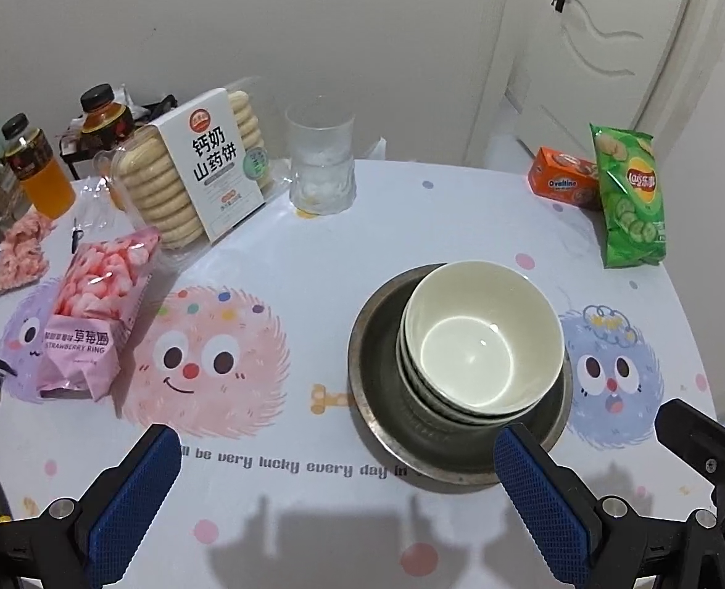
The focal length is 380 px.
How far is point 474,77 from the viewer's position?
90.5 centimetres

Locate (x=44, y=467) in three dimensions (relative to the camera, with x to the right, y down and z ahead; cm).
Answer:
(-29.6, 15.8, 23.4)

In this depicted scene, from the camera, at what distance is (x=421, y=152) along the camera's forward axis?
1.127 m

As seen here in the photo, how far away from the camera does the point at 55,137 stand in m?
0.875

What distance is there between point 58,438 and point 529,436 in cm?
37.9

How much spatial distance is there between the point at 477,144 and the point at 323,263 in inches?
36.67

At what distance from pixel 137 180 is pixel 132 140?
0.040m

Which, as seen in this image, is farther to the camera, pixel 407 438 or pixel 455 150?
pixel 455 150

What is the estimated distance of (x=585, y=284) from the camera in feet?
1.307

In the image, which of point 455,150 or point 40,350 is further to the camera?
point 455,150

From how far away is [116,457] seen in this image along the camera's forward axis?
0.835ft

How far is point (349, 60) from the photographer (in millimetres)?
865

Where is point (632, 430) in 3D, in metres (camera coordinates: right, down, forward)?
(0.281, 0.132, 0.300)

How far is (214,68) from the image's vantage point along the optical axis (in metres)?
0.831

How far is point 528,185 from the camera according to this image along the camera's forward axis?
49.2cm

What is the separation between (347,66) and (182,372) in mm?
894

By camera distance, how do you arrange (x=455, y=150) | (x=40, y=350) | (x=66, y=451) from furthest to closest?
(x=455, y=150) → (x=40, y=350) → (x=66, y=451)

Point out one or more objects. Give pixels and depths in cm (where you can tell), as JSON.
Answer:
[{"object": "pink snack bag", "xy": [94, 317], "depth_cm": 25.8}, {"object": "glass", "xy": [323, 167]}, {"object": "biscuit box", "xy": [213, 173], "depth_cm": 35.1}, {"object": "table", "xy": [310, 255], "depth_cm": 39.0}, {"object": "cream bowl", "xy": [479, 340], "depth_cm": 28.6}, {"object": "wide metal plate", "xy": [363, 396], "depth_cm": 25.3}]
